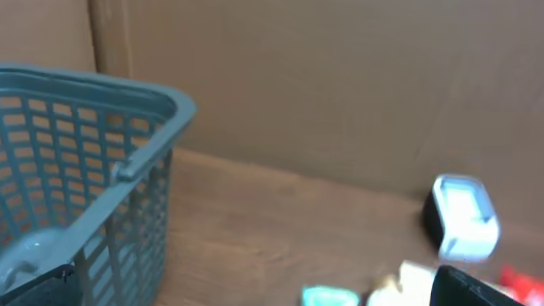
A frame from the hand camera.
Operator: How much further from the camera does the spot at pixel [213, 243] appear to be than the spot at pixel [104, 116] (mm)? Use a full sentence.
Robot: Relative to the camera, the spot at pixel [213, 243] is deeper than the spot at pixel [104, 116] by 158 mm.
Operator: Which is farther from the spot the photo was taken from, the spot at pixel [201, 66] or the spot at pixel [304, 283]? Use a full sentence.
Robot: When the spot at pixel [201, 66] and the spot at pixel [304, 283] are compared by camera distance, the farther is the spot at pixel [201, 66].
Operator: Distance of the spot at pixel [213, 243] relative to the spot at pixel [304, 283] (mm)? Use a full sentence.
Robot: The spot at pixel [304, 283] and the spot at pixel [213, 243] are 161 mm apart.
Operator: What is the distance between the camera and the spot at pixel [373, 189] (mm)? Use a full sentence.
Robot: From the viewpoint of this photo, the spot at pixel [373, 189] is 747 mm away.
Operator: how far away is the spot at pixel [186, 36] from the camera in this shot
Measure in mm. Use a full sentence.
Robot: In camera coordinates, the spot at pixel [186, 36] has a depth of 698 mm.
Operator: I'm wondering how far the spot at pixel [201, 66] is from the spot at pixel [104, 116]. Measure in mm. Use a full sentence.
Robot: The direct distance between the spot at pixel [104, 116] and the spot at pixel [201, 66] works out to 364 mm.
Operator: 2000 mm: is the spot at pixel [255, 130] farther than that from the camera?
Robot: No
